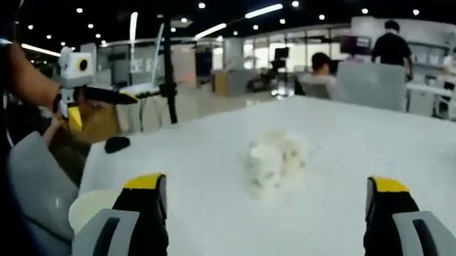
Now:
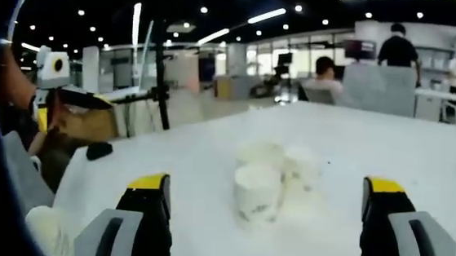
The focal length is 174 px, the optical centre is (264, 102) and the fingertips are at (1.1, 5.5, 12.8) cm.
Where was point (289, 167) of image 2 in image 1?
[290, 161]
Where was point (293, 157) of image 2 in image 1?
[292, 152]
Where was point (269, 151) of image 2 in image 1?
[270, 146]
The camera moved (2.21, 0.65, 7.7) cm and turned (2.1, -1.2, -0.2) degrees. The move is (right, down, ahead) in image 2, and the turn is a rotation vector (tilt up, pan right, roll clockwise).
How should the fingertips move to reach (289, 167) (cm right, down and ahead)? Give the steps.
Match in image 1: (290, 161)
Lens distortion: too large to triangulate
Estimated depth ≈ 21.5 cm
Right of the camera ≈ 3.4 cm
Down from the camera ≈ 8.6 cm
From the fingertips = (right, down, depth) - fingertips = (3.4, 8.6, 21.5) - (1.1, 5.5, 12.8) = (2.3, 3.1, 8.7) cm
Between the fingers? no
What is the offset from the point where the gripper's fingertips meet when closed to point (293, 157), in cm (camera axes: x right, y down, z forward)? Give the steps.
Match in image 1: (292, 152)
Lens distortion: small
With the camera's turn undone = (292, 152) rotated by (-2.1, 1.2, 0.2) degrees = (296, 159)
Parallax in x = 296 - 293 = 3 px, too small to triangulate
Estimated depth ≈ 22.7 cm
Right of the camera ≈ 4.0 cm
Down from the camera ≈ 7.6 cm
From the fingertips = (right, down, depth) - fingertips = (4.0, 7.6, 22.7) - (1.1, 5.5, 12.8) = (2.9, 2.1, 9.9) cm
Between the fingers? no
